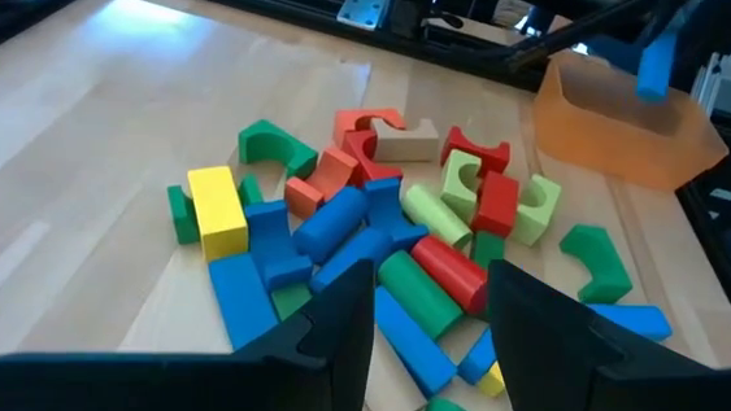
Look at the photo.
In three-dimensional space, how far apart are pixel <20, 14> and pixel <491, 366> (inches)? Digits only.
20.8

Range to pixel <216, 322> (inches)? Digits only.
10.5

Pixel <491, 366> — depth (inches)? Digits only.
10.2

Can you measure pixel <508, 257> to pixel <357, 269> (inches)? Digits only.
11.1

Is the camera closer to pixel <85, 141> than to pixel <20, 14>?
Yes

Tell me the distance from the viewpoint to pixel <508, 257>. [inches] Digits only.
13.8

